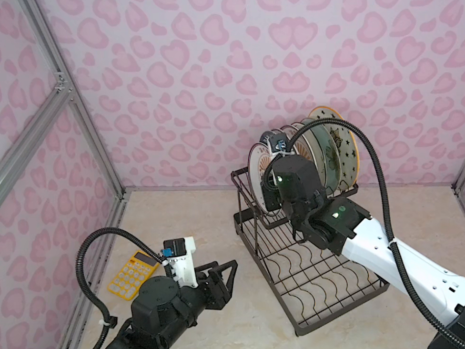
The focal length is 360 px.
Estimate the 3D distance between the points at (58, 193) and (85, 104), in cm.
26.5
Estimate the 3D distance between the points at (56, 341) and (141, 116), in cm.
65.7
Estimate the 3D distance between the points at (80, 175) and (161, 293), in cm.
70.1
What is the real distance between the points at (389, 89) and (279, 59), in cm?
32.0
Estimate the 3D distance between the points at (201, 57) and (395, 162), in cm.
69.4
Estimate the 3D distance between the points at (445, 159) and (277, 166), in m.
0.85
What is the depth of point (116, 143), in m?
1.13
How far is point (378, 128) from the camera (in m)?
1.09
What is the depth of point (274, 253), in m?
1.03
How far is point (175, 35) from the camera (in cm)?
88.7
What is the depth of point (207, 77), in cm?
97.1
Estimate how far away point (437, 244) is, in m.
1.07
